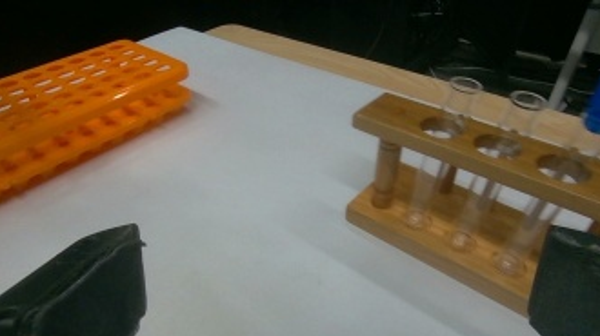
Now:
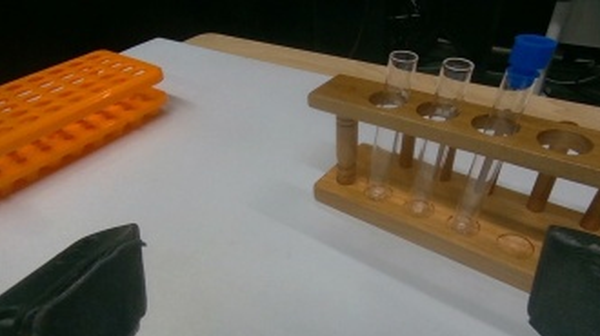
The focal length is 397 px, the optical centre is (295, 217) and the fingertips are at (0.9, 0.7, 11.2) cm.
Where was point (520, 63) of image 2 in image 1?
out of view
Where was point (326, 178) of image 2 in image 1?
[360, 200]
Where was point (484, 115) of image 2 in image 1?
[551, 155]
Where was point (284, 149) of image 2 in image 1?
[313, 161]
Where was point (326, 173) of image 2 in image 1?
[360, 193]
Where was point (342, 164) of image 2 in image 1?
[380, 187]
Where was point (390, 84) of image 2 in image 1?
[446, 111]
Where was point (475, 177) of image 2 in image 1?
[527, 213]
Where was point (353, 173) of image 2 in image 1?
[391, 197]
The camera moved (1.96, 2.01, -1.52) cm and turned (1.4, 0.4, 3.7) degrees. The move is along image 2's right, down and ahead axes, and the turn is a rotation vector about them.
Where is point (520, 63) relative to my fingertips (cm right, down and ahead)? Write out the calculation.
Same point in image 1: out of view, so can't triangulate
Depth by eye ≈ 17.3 cm
Right of the camera = (x - centre x) · depth / focal length = (520 - 295) · 17.3 / 397 = 9.8 cm
Down from the camera = (y - centre y) · depth / focal length = (63 - 217) · 17.3 / 397 = -6.7 cm
Offset = (right, down, depth) - fingertips = (9.8, -6.7, 17.3) - (0.9, 0.7, 11.2) = (8.9, -7.4, 6.1) cm
If I closed now, would that point be between the fingertips? no
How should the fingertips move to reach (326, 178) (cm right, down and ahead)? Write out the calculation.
Same point in image 1: (360, 200)
Lens distortion: small
With the camera's turn undone = (360, 200) rotated by (-1.4, -0.4, -3.7) degrees = (356, 206)
Parallax in x = 356 - 326 = 30 px
Pixels from centre = 356 - 295 = 61 px
Depth = (focal length · move right - pixels from centre · move ahead) / parallax = (397 · 1.96 - 61 · (-1.52)) / 30 = (778.12 - (-92.72)) / 30 = 870.84 / 30 = 29.0 cm
Right of the camera = (x - centre x) · depth / focal length = (326 - 295) · 29.0 / 397 = 2.3 cm
Down from the camera = (y - centre y) · depth / focal length = (178 - 217) · 29.0 / 397 = -2.8 cm
Offset = (right, down, depth) - fingertips = (2.3, -2.8, 29.0) - (0.9, 0.7, 11.2) = (1.4, -3.5, 17.8) cm
If I closed now, would that point be between the fingertips? no
